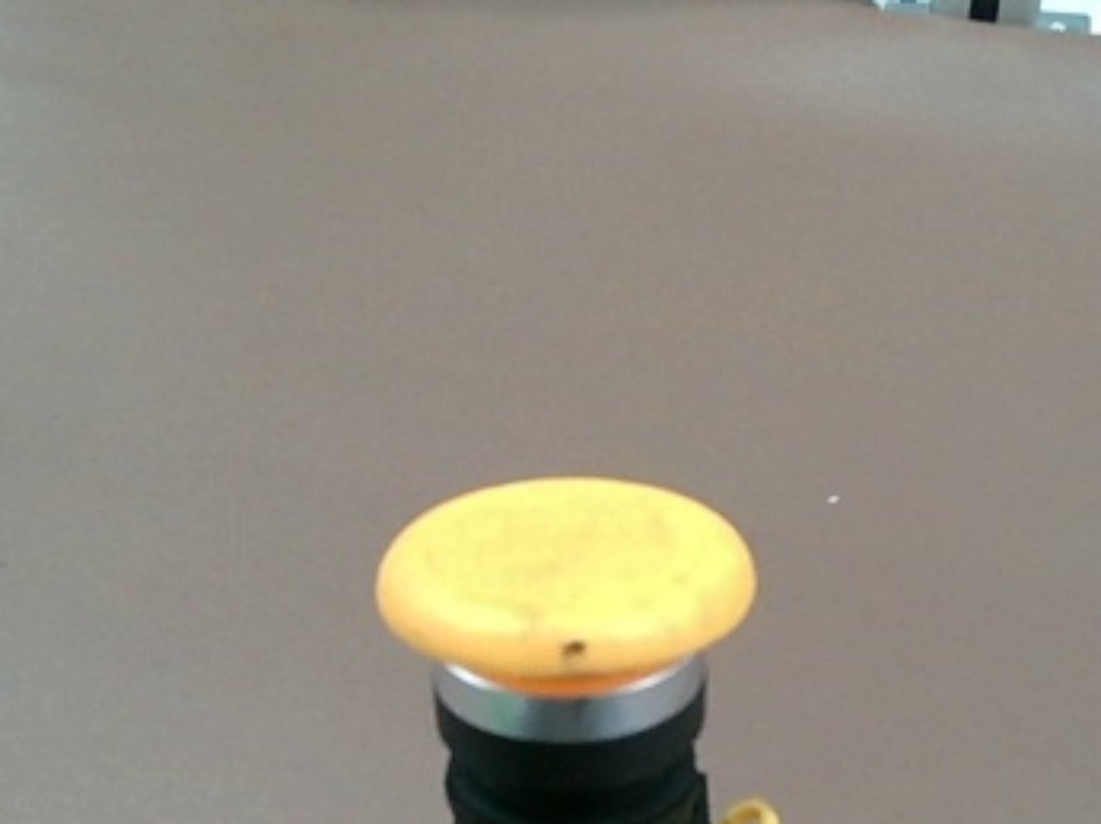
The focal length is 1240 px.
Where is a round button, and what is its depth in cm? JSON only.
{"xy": [558, 586], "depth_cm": 11.7}
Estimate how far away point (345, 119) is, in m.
0.447
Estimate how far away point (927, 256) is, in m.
0.367
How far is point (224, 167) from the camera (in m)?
0.425
